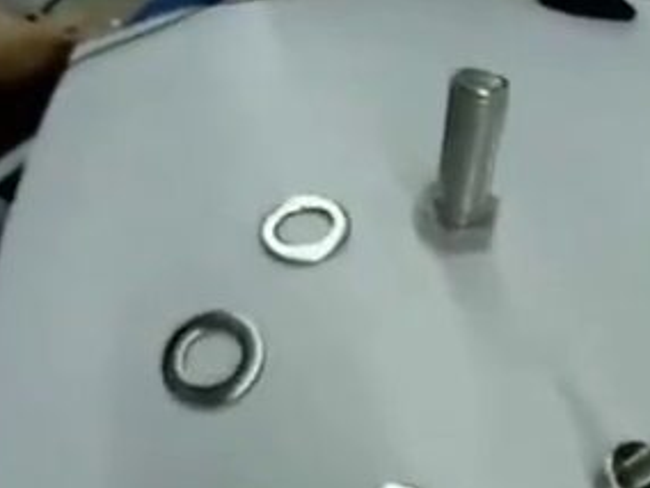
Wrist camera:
The camera's distance to pixel (458, 271) comes out to 17.5 cm.
The distance between the lens and pixel (612, 280) is 16.8 cm.
The depth of pixel (268, 53) exceeds that of pixel (262, 406) by 17.2 cm.
The camera sees pixel (177, 381) at a depth of 15.3 cm.
The distance between the lens and pixel (266, 166) is 22.7 cm.
